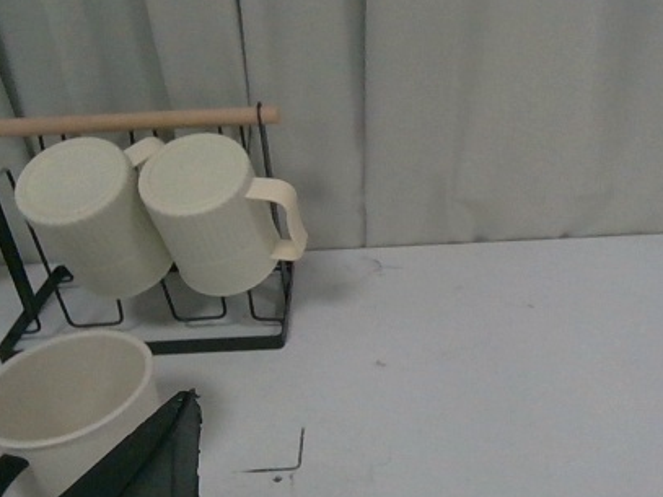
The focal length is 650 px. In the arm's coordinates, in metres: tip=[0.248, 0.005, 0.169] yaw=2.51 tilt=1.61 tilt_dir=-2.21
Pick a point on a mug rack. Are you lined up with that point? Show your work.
Mug rack: at (158, 119)
Where the gripper would land if lowered vertically: below the image
Offset right in the image ≈ -0.184 m
Offset up in the image ≈ 0.403 m
Image right, in the arm's axes = (cos(yaw), sin(yaw)) = (cos(2.51), sin(2.51)) = (-0.807, 0.590)
Image up, in the arm's axes = (-sin(yaw), cos(yaw)) = (-0.590, -0.807)
Move = offset right × image right + offset up × image up = -0.184 × (-0.807, 0.590) + 0.403 × (-0.590, -0.807) = (-0.089, -0.434) m
New position = tip + move = (0.248, 0.005) + (-0.089, -0.434) = (0.159, -0.429) m
Distance to move = √((-0.089)² + (-0.434)²) = 0.443 m
Lined up (within 0.02 m)? 0.443 ≥ 0.02, so no
